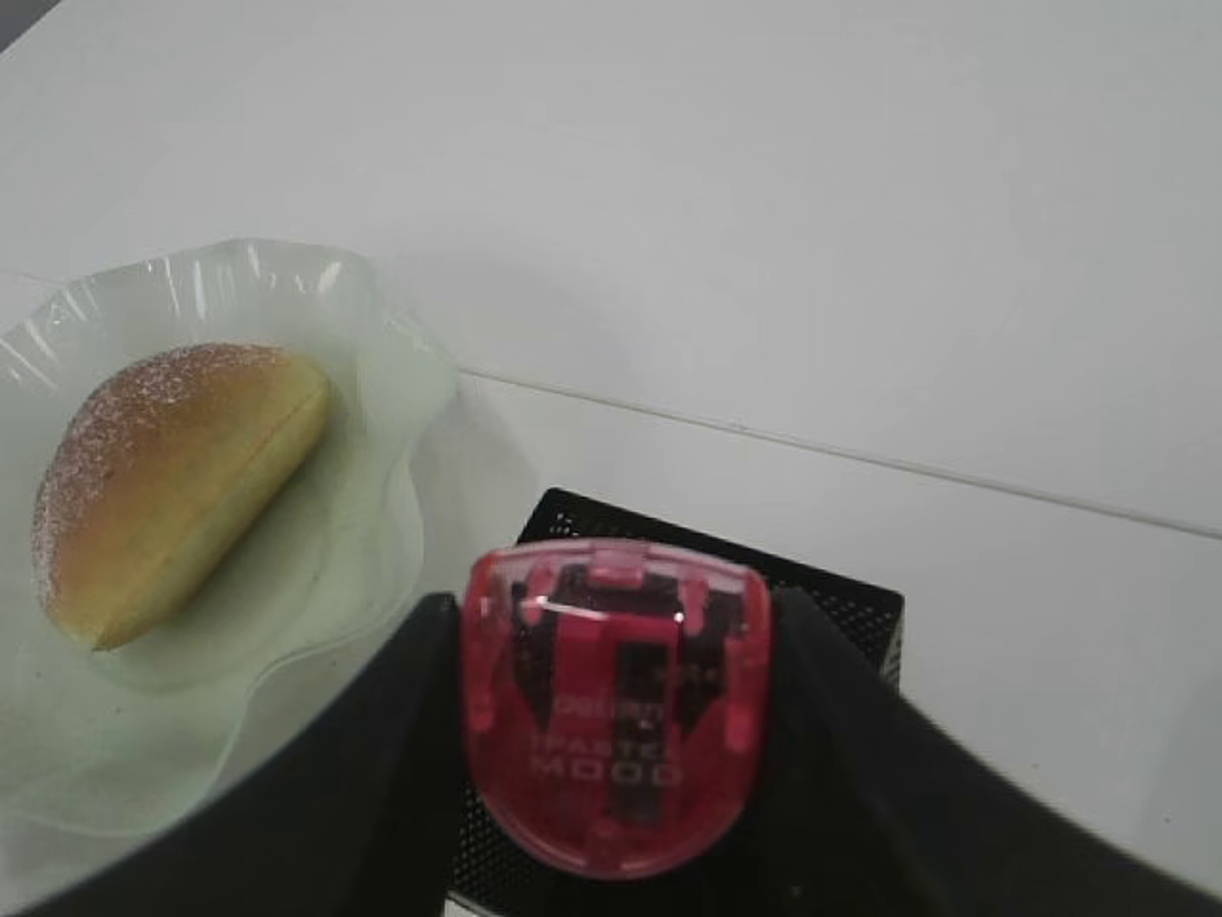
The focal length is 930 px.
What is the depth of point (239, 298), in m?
0.36
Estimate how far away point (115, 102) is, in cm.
56.4
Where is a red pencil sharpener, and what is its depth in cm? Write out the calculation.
Pixel: (615, 725)
Edges: (616, 539), (616, 879)
Size in the image = 879 - 539 = 340 px
Physical size ≈ 4.0 cm
Depth = focal length × physical size / size in the image = 930 × 4.0 / 340 = 10.9 cm
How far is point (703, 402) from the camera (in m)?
0.33
